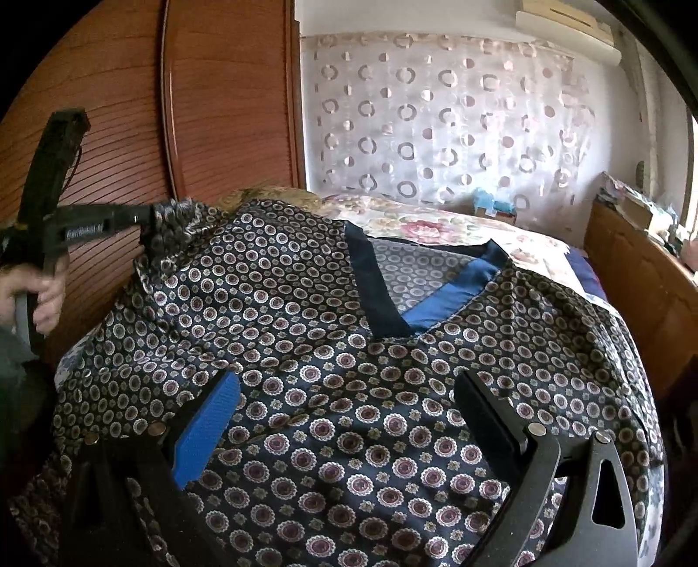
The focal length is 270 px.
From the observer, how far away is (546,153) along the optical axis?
132.0cm

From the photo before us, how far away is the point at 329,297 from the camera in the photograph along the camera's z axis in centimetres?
29.2

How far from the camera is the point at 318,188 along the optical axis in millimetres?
2286

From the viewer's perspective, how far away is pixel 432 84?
4.651 ft

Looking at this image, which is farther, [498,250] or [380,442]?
[498,250]

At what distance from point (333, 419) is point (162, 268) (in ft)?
0.782

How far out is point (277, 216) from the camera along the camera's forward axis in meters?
0.380

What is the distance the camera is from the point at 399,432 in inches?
6.26

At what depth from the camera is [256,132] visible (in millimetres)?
960

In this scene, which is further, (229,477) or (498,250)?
(498,250)

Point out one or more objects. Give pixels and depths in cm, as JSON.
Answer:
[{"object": "shirt", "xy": [349, 392], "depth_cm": 18.9}]

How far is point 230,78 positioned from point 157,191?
0.526 m

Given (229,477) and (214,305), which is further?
(214,305)

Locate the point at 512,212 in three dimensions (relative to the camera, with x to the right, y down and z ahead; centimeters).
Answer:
(115.6, -59.5, 156.3)

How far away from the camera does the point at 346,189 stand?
2.179 m

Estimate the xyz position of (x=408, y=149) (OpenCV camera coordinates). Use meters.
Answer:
(0.463, -1.109, 1.783)

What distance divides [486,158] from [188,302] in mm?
2037

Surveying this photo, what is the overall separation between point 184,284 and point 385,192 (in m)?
2.037
